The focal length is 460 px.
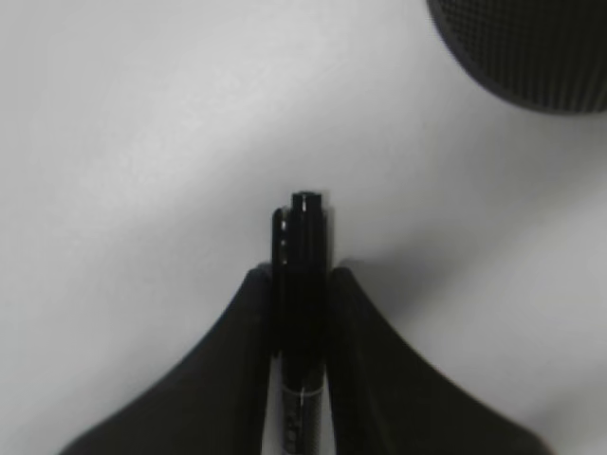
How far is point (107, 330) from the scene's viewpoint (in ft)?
0.392

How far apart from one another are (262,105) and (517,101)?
0.201 feet

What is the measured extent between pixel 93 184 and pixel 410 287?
0.083 m

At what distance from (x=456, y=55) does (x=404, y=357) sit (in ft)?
0.233

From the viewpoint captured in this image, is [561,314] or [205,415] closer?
[205,415]

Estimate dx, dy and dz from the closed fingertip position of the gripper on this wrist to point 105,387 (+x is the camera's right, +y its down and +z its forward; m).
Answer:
(-0.051, 0.021, 0.001)

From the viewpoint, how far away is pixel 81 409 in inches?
4.84

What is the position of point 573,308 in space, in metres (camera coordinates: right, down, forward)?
(0.070, 0.026, 0.122)

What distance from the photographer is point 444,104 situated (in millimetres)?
113

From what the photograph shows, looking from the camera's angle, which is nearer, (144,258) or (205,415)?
(205,415)

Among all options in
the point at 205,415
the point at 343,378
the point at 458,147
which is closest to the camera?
the point at 205,415

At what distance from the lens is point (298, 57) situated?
0.110 meters

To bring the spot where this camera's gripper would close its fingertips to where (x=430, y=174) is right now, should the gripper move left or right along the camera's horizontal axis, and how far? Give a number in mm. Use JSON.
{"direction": "right", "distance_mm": 32}

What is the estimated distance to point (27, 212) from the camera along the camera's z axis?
0.374ft

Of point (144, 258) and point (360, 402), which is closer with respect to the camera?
point (360, 402)

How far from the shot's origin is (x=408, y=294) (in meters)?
0.121

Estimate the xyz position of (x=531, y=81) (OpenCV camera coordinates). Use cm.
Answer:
(5.2, -2.9, 10.8)

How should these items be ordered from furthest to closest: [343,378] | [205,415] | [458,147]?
1. [458,147]
2. [343,378]
3. [205,415]

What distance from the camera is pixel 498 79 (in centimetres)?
10.9

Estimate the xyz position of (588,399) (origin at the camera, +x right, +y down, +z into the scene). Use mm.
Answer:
(76, 51, 127)

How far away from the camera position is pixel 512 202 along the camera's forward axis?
0.117 meters

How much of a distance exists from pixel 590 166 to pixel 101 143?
11.9cm

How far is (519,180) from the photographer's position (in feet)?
0.381

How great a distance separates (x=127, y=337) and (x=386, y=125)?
0.085m

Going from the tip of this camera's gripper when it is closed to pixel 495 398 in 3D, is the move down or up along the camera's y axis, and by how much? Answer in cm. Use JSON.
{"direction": "down", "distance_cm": 2.5}

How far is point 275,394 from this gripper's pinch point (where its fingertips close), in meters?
0.024
